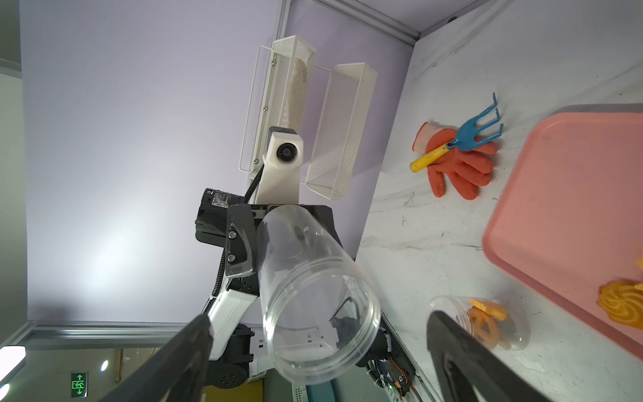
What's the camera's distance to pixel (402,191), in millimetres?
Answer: 617 millimetres.
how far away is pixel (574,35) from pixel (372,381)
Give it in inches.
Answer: 30.3 inches.
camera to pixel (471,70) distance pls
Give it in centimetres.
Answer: 46.6 centimetres.
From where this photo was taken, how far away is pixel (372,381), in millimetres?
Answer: 612 millimetres.
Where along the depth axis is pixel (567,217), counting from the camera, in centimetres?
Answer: 29.1 centimetres.
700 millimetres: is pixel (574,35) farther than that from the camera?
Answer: No.
